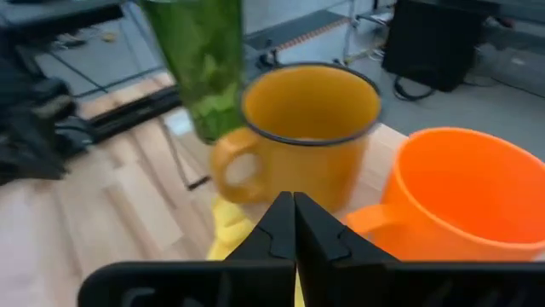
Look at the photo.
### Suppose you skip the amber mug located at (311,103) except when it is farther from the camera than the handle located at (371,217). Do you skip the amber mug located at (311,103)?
no

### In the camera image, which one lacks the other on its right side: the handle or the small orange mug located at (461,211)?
the small orange mug

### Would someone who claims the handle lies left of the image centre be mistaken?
yes

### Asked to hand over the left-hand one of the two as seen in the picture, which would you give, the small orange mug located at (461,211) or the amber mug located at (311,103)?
the amber mug

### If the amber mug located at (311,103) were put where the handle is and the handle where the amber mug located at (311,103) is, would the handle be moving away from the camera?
yes

